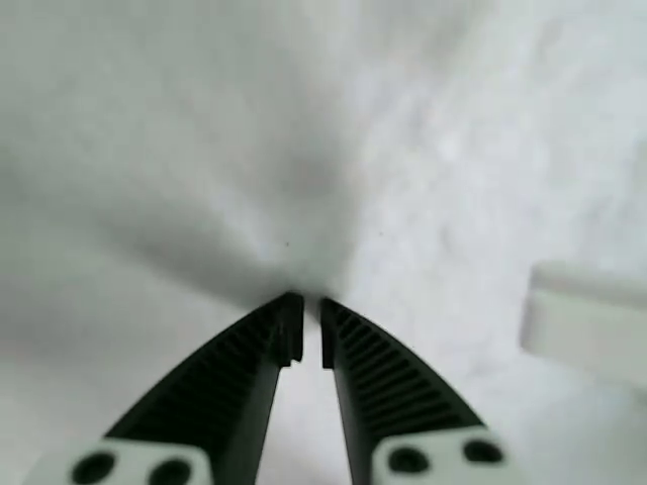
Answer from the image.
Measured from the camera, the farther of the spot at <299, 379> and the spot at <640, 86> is the spot at <299, 379>.
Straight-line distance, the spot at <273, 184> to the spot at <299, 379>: 6.6 cm.
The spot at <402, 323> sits 12.3 cm from the camera.
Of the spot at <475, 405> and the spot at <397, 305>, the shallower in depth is the spot at <397, 305>.
